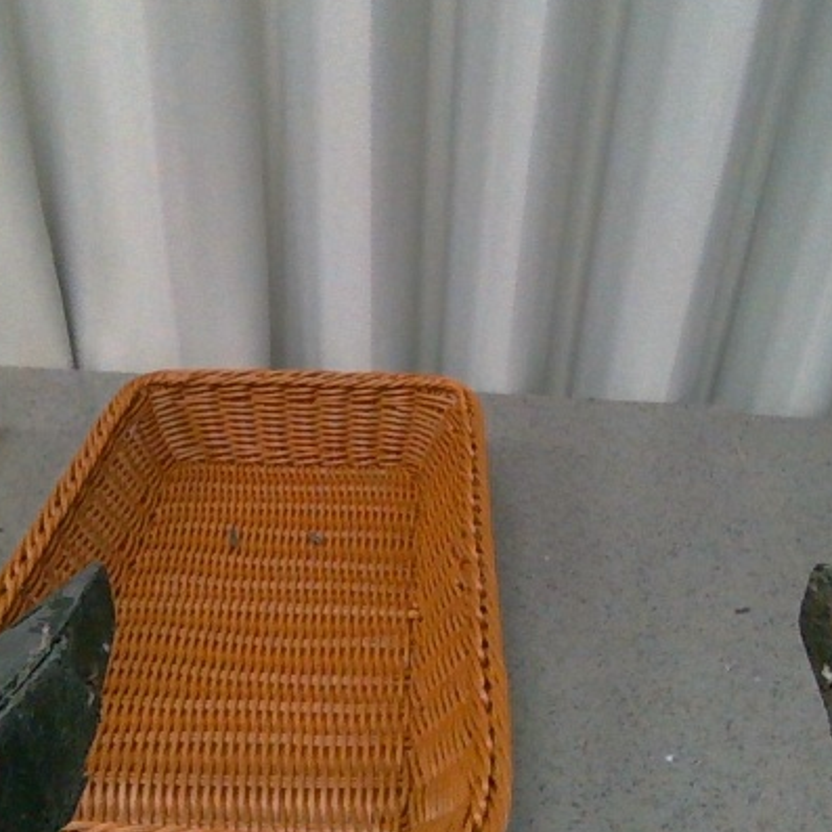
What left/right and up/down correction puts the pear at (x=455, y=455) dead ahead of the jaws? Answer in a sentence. I can't see the pear here.
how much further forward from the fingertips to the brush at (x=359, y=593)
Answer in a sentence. I can't answer that: there isn't a brush in the photo.
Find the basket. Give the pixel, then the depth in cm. (x=457, y=721), 36.2 cm
